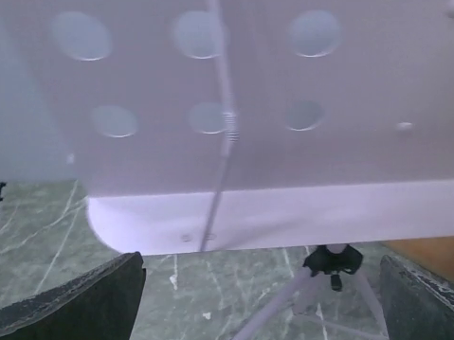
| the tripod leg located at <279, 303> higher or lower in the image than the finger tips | Lower. |
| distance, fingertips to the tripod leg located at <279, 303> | 31 cm. |
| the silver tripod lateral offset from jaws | 6 cm to the right. |
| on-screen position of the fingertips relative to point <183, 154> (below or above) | Below. |
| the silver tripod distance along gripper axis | 15 cm. |
